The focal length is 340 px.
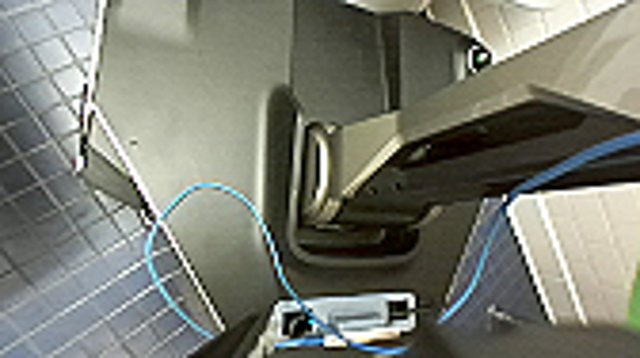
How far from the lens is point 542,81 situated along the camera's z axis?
19.5cm

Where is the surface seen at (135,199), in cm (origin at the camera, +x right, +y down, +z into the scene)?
(-22.7, 1.4, 43.0)

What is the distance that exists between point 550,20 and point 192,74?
920 millimetres

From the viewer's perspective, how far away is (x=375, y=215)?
39.7 cm

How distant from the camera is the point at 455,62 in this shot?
61.1 cm

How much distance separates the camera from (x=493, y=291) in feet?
3.543

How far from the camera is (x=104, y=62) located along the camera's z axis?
0.360m

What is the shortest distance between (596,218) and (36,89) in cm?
143.7

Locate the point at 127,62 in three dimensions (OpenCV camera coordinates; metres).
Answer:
(-0.204, -0.137, 0.370)

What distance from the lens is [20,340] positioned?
57.5 centimetres

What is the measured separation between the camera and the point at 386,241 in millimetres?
515

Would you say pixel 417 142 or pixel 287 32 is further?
pixel 287 32

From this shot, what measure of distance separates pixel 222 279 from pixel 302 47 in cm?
35.1

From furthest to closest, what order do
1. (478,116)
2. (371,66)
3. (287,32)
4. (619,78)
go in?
(371,66)
(287,32)
(478,116)
(619,78)

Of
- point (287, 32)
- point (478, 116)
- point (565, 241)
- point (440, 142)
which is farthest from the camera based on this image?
point (565, 241)

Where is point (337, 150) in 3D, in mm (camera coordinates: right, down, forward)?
(23, -40, 360)

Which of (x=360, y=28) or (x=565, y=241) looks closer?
(x=360, y=28)

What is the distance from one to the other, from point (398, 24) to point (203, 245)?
1.523 feet

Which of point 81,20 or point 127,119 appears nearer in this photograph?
point 127,119

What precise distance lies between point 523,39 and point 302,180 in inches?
34.45

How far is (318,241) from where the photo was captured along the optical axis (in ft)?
1.564

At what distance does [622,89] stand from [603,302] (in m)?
1.377

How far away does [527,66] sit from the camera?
0.667 ft
